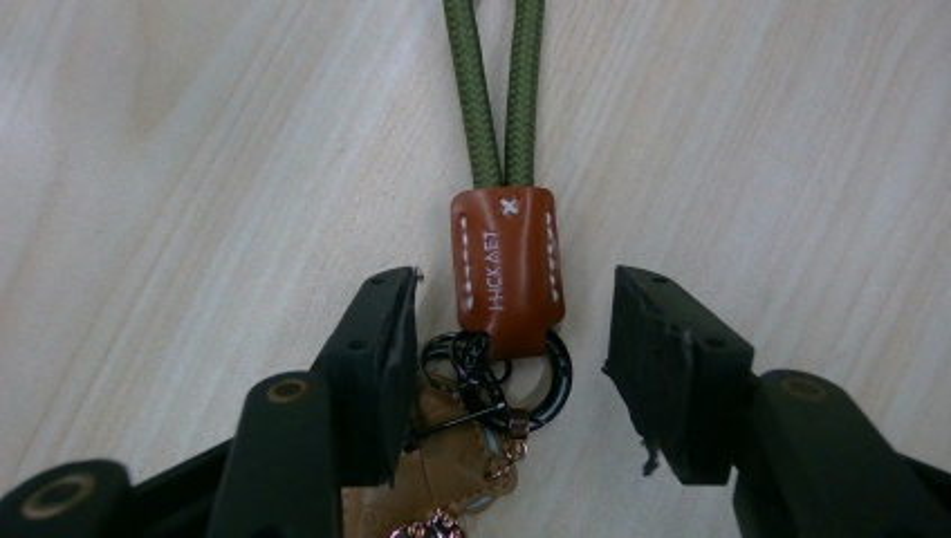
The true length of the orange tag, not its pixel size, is 4 centimeters.
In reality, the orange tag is 2 centimeters wide.
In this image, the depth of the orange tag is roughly 11 centimeters.
